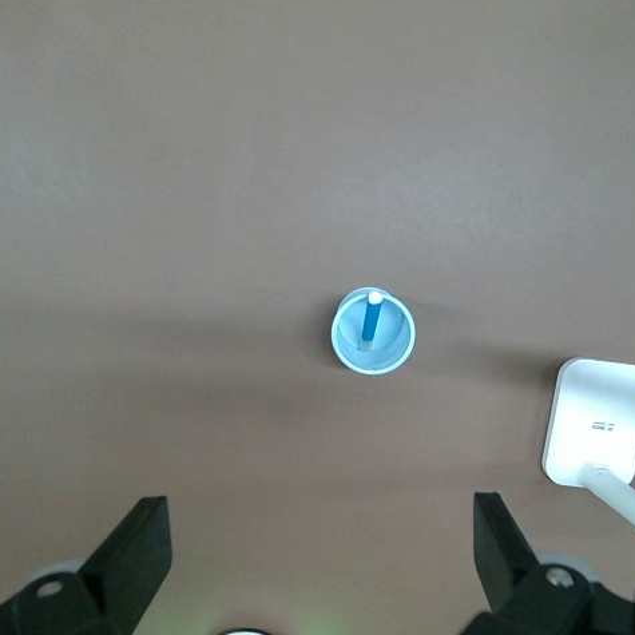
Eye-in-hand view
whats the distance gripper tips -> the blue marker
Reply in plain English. The separation between the fingertips and the blue marker measures 398mm.
